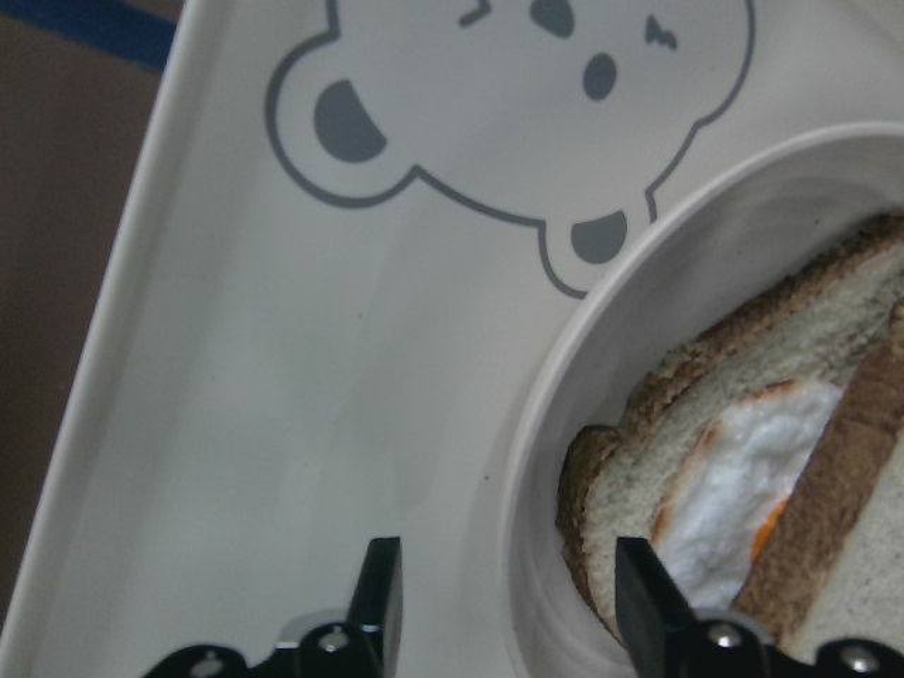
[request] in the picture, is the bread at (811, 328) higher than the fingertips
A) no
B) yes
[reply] B
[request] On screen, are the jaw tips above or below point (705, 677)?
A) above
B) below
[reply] A
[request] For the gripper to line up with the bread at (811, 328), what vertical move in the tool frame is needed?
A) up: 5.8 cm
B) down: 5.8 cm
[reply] A
